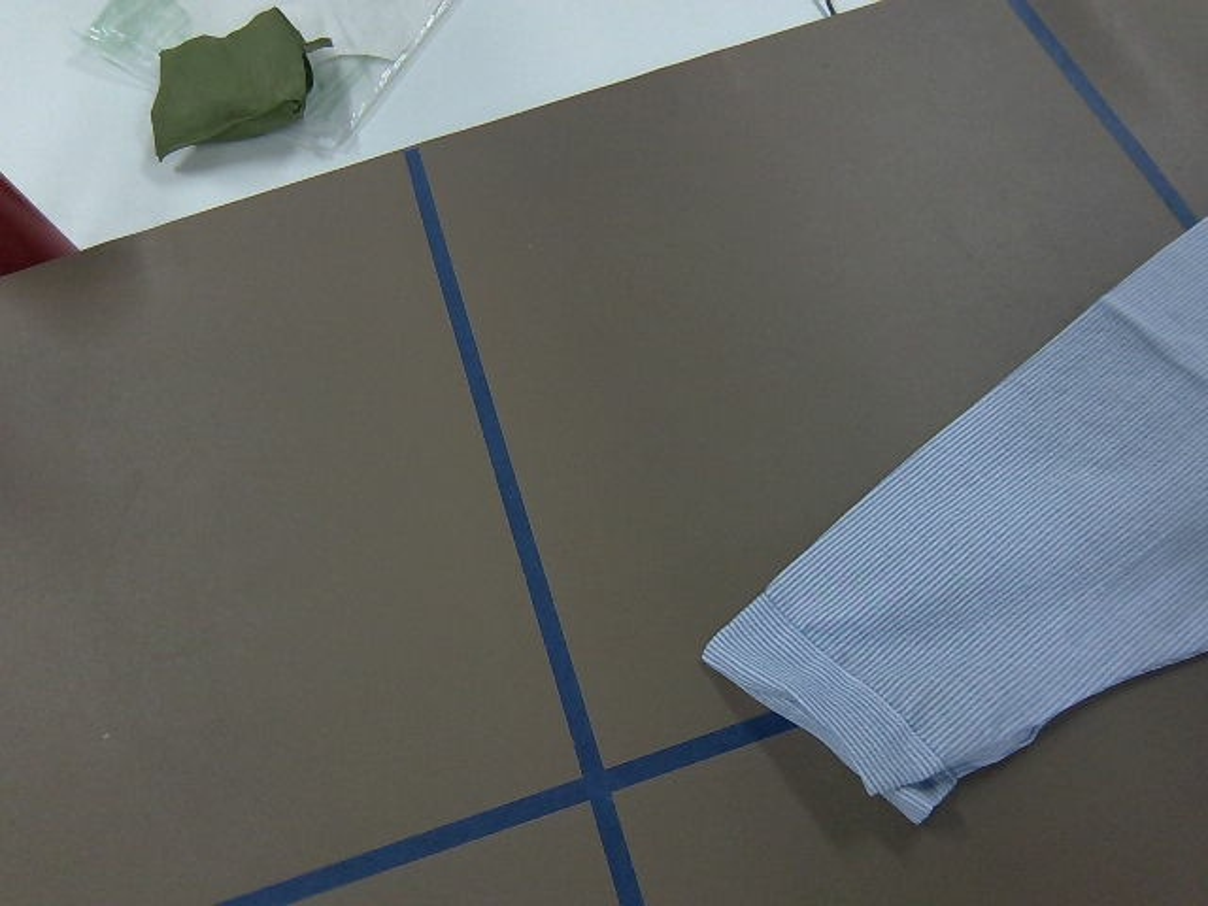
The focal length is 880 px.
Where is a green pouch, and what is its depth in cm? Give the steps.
Location: (231, 80)
Opposite edges: (151, 110), (308, 58)
Size in pixels = √((308 - 151)² + (110 - 58)²) = 165 px
True size ≈ 13.1 cm
Distance from the camera = focal length · true size / size in pixels = 880 · 13.1 / 165 = 69.9 cm
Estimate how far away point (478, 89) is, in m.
0.71
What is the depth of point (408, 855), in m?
0.39
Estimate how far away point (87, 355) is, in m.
0.51
